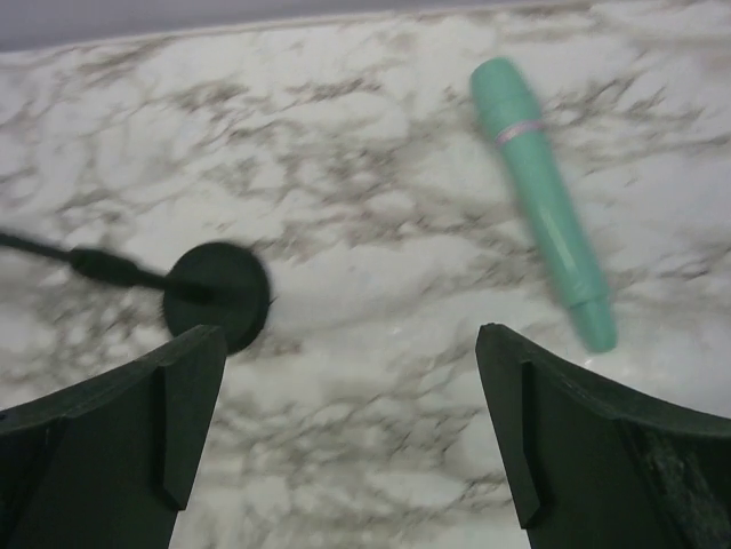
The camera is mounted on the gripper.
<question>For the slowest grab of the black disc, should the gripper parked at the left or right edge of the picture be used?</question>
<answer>Right.</answer>
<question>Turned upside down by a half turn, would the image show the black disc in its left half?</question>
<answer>No.</answer>
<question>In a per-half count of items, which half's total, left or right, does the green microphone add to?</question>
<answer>Right.</answer>
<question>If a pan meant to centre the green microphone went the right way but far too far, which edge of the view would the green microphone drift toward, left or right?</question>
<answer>Left.</answer>
